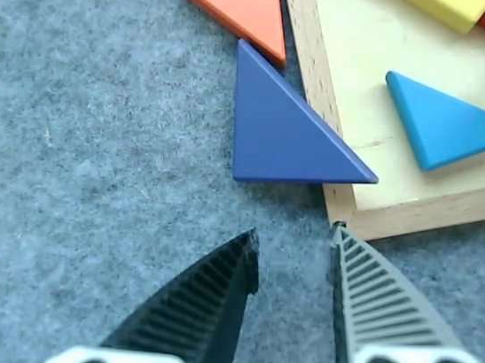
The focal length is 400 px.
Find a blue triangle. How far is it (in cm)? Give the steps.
Pixel: (448, 130)
Opposite edges: (432, 169), (461, 100)
Apparent span = sqrt((461 - 432)^2 + (169 - 100)^2) = 75 px
Physical span: about 2.3 cm
Depth = focal length * physical span / apparent span = 400 * 2.3 / 75 = 12.3 cm
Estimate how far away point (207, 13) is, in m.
0.15
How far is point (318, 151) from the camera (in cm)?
11.8
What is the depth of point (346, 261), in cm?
10.5
